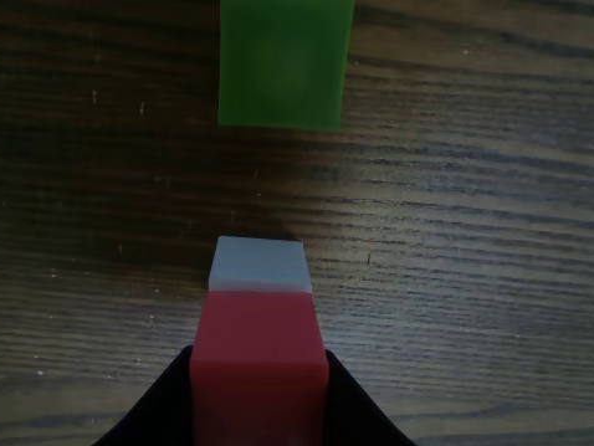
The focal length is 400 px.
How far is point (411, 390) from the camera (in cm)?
14.4
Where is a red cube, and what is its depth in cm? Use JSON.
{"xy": [259, 336], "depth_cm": 8.2}
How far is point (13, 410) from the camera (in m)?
0.149
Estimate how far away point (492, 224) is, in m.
0.121
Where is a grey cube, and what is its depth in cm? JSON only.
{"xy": [259, 263], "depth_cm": 10.9}
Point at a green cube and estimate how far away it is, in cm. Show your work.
Location: (285, 62)
Edges: (220, 63), (345, 65)
Size in pixels = sqrt((345 - 220)**2 + (65 - 63)**2) = 125 px
Physical size ~ 2.6 cm
Distance from the camera = focal length * physical size / size in pixels = 400 * 2.6 / 125 = 8.3 cm
